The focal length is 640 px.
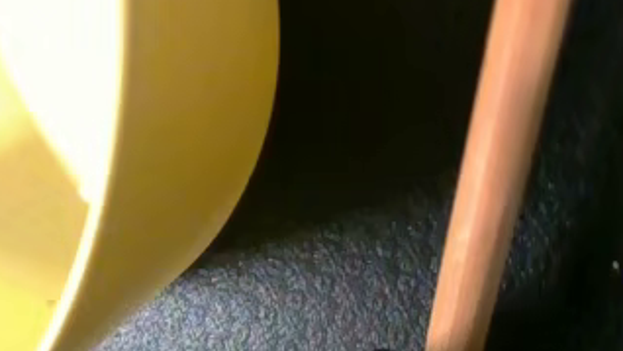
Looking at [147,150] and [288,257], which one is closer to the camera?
[147,150]

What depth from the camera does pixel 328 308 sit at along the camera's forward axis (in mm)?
108

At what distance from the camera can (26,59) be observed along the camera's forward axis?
0.131m

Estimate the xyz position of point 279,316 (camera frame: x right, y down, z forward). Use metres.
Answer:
(-0.005, 0.024, 0.113)

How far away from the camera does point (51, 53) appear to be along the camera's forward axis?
12.7cm

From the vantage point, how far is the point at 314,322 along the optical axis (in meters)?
0.110

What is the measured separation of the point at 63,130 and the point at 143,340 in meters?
0.042

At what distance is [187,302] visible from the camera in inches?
4.79

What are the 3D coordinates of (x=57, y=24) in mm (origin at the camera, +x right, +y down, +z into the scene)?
(-45, -28, 125)

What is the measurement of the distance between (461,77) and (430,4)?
1.2 cm

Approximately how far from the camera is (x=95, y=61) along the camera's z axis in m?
0.122

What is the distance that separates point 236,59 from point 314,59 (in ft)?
0.085

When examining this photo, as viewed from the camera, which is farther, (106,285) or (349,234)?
(349,234)

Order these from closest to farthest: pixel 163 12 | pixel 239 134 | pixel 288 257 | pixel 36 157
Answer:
pixel 163 12 < pixel 239 134 < pixel 288 257 < pixel 36 157

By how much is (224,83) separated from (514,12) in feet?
0.114

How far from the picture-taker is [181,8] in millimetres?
66

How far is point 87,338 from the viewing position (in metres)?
0.075

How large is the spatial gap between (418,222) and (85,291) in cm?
4.9

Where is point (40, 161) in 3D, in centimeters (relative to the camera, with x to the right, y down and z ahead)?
(-5.0, -0.3, 13.2)

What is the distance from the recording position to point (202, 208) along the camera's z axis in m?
0.085

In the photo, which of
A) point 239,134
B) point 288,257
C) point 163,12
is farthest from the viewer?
point 288,257

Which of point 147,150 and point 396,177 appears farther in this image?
point 396,177

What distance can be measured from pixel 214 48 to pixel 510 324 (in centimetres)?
5.8
